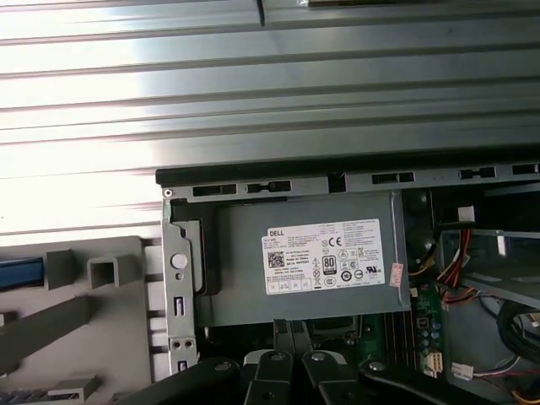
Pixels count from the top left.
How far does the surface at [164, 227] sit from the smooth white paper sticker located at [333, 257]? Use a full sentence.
The surface at [164, 227] lies at a distance from the smooth white paper sticker located at [333, 257] of about 4.3 inches.
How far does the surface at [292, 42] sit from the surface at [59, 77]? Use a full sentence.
The surface at [292, 42] lies at a distance from the surface at [59, 77] of about 10.7 inches.
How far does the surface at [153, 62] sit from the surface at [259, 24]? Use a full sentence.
The surface at [153, 62] lies at a distance from the surface at [259, 24] of about 5.1 inches.
